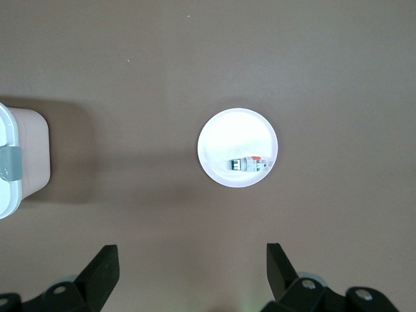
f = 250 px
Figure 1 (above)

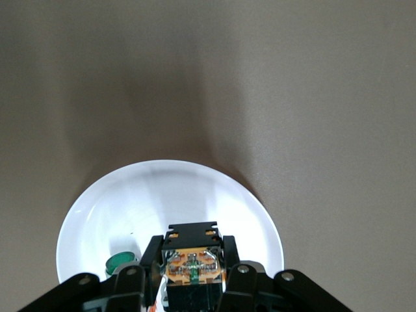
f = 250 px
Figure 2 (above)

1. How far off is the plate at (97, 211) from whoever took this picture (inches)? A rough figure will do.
8
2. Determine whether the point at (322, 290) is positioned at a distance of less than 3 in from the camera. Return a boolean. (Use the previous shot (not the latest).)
False
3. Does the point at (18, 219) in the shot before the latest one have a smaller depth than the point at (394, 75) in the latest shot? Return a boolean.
False
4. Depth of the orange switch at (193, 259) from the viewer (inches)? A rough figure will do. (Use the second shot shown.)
6
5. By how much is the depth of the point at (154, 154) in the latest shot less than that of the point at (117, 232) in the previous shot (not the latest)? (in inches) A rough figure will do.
17
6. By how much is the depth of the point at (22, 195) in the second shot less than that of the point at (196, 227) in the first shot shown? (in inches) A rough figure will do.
17
